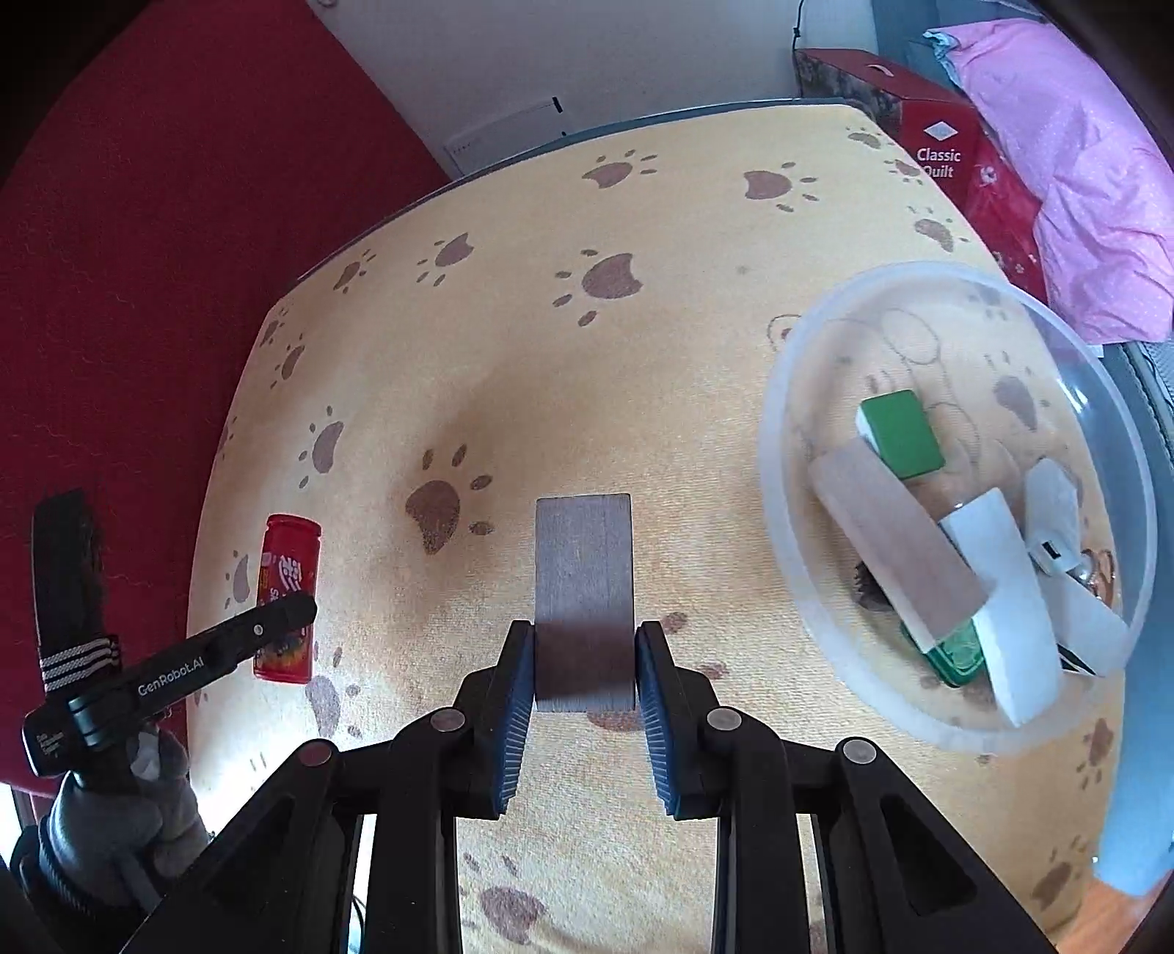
Operator: Does the brown wooden block seen at x=585, y=617 measure less than 40 millimetres from side to side?
Robot: Yes
Operator: Compute the real length of the brown wooden block seen at x=585, y=617. A rough figure will do. Say it as you would aloud.
Robot: Fifty-eight millimetres
Operator: Please report the distance between the lens and the brown wooden block seen at x=585, y=617. A rough figure will do. Say it as you would aloud.
Robot: One hundred fifteen millimetres
